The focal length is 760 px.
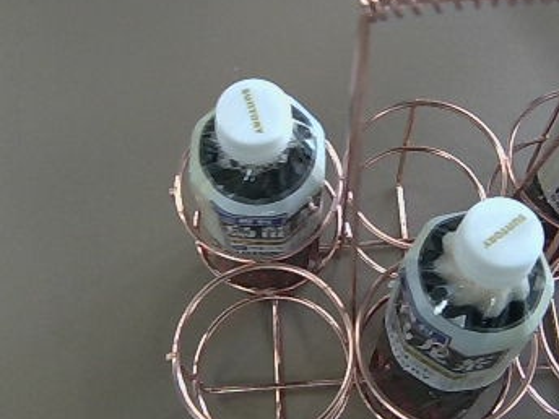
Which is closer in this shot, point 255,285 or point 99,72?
point 255,285

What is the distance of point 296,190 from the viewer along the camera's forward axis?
0.326m

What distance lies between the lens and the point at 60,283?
0.505m

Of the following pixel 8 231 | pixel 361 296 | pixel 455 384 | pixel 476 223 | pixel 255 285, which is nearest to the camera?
pixel 476 223

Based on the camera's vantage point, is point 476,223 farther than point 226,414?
No

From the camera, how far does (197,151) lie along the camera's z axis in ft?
1.072

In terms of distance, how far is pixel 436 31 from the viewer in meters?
0.563

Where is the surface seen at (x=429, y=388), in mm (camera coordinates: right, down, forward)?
(71, 85, 355)

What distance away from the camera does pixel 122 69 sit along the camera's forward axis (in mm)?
567

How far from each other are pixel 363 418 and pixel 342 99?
0.224 m

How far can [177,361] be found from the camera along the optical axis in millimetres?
459

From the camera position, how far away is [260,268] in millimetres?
402

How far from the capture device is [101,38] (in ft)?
1.901

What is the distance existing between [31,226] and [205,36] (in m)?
0.188

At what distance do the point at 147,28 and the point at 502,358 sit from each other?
385 millimetres

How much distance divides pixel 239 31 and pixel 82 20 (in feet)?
0.399

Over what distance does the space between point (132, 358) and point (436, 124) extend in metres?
0.261

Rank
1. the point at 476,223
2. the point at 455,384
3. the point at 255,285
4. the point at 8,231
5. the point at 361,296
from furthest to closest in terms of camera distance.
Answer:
the point at 8,231, the point at 361,296, the point at 255,285, the point at 455,384, the point at 476,223

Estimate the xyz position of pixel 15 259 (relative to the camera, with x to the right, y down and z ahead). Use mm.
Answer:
(-175, 33, 514)

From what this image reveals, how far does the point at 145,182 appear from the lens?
0.529 meters

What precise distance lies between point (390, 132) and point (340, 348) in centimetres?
15.9

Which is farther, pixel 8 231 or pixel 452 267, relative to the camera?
pixel 8 231

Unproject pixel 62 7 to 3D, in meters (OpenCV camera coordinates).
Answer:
(-0.167, -0.156, 0.593)
